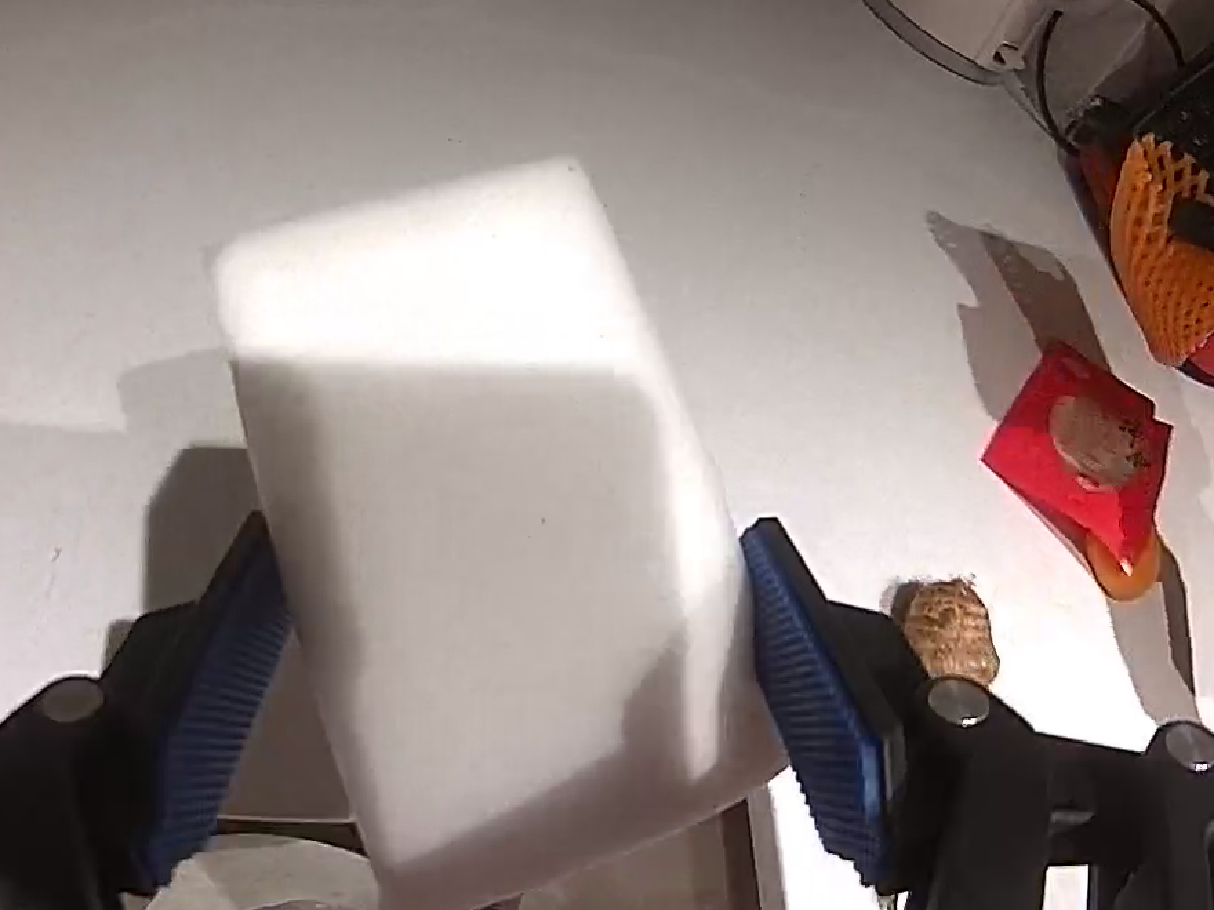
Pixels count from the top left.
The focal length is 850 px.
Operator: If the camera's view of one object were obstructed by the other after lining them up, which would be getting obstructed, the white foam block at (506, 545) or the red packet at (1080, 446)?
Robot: The red packet
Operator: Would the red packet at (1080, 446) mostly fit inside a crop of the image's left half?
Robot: No
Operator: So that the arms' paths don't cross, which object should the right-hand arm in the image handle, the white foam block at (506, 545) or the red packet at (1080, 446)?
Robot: The red packet
